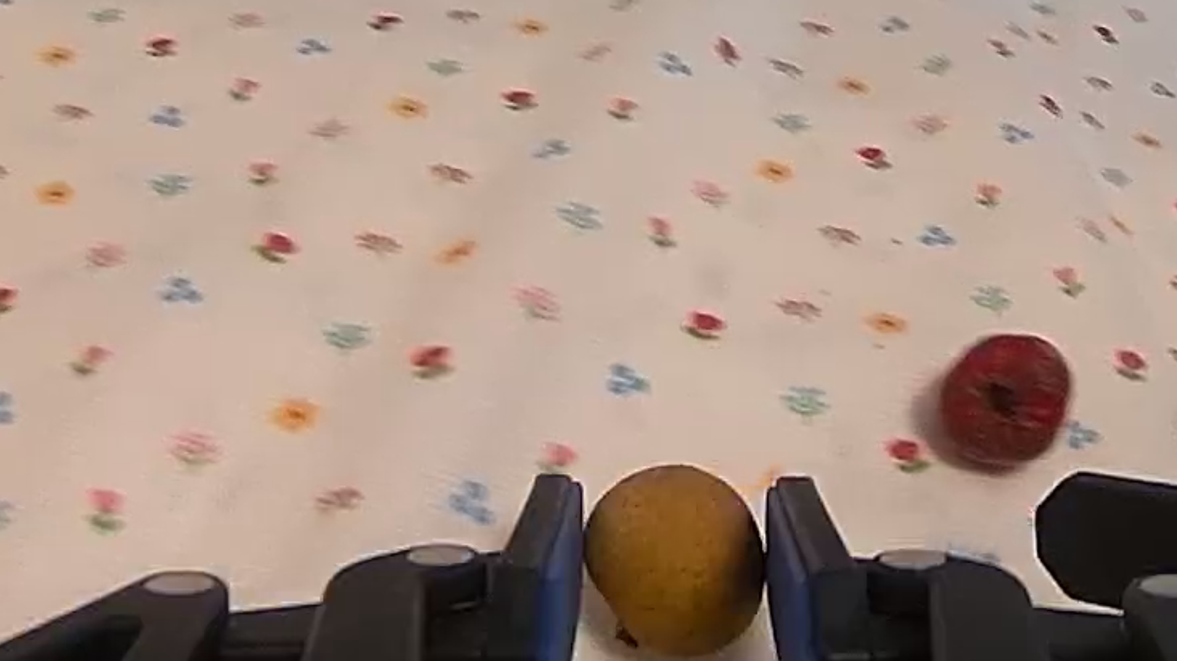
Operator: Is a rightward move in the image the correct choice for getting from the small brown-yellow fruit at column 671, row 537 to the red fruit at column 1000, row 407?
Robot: Yes.
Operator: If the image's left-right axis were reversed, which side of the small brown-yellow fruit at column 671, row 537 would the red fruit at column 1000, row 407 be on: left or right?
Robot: Left.
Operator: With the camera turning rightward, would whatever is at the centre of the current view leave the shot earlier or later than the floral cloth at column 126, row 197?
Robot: Later.
